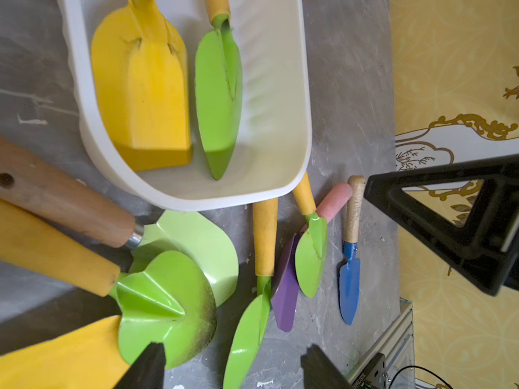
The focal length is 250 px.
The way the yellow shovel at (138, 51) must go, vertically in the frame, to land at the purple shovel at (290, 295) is down.
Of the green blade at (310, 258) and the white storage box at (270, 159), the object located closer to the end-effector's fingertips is the white storage box.
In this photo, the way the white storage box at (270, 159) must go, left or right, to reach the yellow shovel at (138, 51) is left.
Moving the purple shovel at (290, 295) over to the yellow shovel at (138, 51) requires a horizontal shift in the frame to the left.
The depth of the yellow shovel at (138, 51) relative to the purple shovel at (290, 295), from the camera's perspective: closer.
